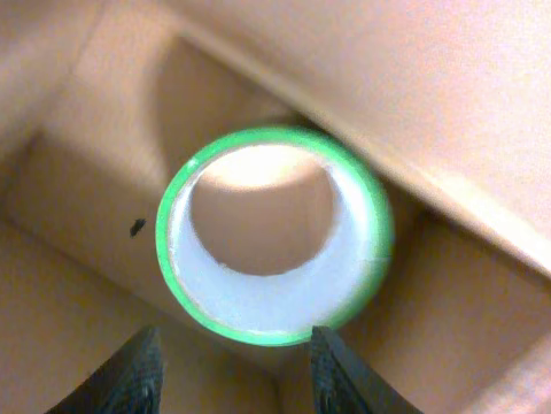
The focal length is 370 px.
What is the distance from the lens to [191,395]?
0.16 meters

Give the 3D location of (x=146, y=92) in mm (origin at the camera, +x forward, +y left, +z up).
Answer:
(166, 60, 53)

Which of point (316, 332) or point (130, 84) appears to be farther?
point (130, 84)

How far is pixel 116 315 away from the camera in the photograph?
0.17 metres

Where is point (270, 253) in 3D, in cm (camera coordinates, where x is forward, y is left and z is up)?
(19.5, 0.3, -2.4)

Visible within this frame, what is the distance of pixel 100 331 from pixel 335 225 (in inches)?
4.79

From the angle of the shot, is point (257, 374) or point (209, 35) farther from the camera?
point (257, 374)

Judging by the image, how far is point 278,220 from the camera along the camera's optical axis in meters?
0.19

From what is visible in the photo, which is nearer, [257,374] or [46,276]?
[46,276]

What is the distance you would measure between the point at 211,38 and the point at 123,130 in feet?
0.19

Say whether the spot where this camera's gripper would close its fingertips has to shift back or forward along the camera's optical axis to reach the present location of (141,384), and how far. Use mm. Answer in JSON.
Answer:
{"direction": "back", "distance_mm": 20}

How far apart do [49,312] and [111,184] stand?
65 millimetres

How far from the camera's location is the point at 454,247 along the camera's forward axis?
6.69 inches

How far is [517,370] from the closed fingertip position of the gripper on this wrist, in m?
0.09

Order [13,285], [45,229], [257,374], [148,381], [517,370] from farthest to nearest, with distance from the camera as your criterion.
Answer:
[257,374], [45,229], [13,285], [517,370], [148,381]

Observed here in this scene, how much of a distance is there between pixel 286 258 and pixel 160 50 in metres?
0.12

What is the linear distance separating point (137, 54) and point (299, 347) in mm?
168

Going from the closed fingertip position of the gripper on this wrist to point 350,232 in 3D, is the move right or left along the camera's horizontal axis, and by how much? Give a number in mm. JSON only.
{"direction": "right", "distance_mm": 45}

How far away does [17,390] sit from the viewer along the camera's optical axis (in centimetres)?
11.8

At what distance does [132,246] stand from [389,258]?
0.13 m

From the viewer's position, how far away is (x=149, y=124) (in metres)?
0.17

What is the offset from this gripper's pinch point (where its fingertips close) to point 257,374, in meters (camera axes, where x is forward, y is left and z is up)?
(0.108, 0.000, -0.056)

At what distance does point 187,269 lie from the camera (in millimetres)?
163

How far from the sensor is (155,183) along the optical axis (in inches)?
7.05

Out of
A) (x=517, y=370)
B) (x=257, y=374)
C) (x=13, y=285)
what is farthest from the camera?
(x=257, y=374)

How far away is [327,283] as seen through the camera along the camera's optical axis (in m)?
0.18

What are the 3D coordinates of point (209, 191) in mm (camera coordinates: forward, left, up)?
(183, 33, 8)
